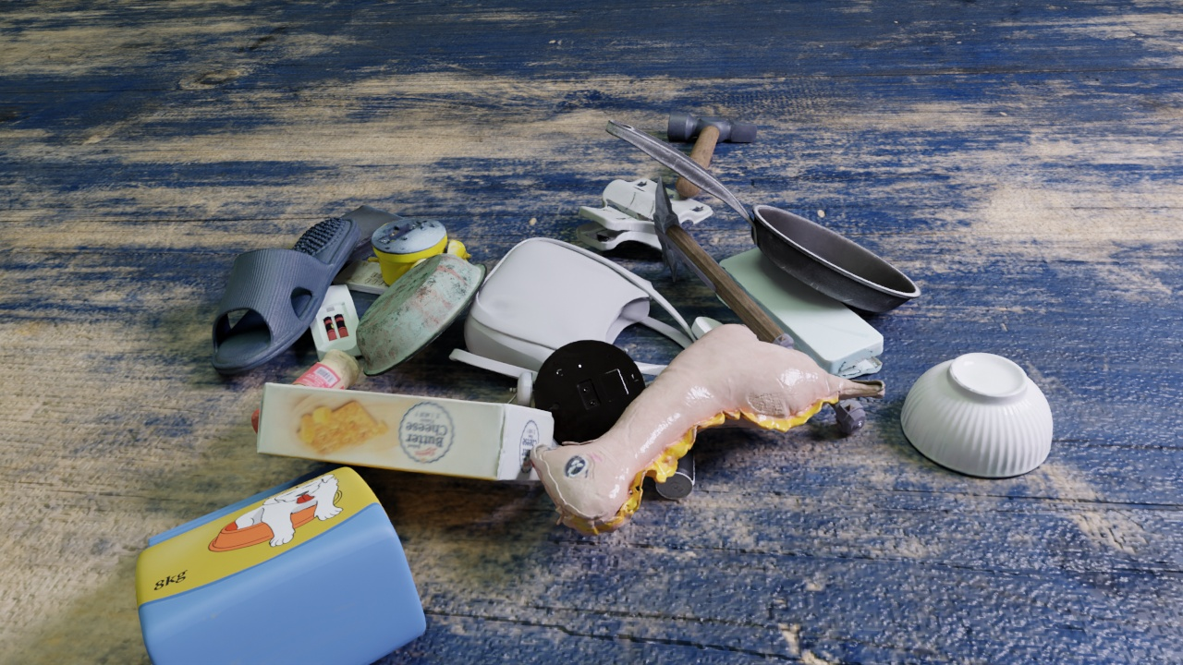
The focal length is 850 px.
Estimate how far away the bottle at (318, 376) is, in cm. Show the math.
Edge pixels: (251, 417), (358, 363)
Actual size ~ 11.1 cm
Apparent size = sqrt((358 - 251)**2 + (417 - 363)**2) = 120 px
Depth = focal length * actual size / apparent size = 850 * 11.1 / 120 = 78.6 cm
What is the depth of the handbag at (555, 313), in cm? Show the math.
Edge pixels: (482, 284), (690, 345)
Actual size ~ 21.2 cm
Apparent size = sqrt((690 - 482)**2 + (345 - 284)**2) = 217 px
Depth = focal length * actual size / apparent size = 850 * 21.2 / 217 = 83.0 cm
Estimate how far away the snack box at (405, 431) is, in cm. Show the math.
Edge pixels: (259, 418), (553, 444)
Actual size ~ 23.3 cm
Apparent size = sqrt((553 - 259)**2 + (444 - 418)**2) = 295 px
Depth = focal length * actual size / apparent size = 850 * 23.3 / 295 = 67.1 cm
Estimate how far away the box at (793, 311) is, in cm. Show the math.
Edge pixels: (729, 257), (878, 371)
Actual size ~ 18.7 cm
Apparent size = sqrt((878 - 729)**2 + (371 - 257)**2) = 188 px
Depth = focal length * actual size / apparent size = 850 * 18.7 / 188 = 84.5 cm
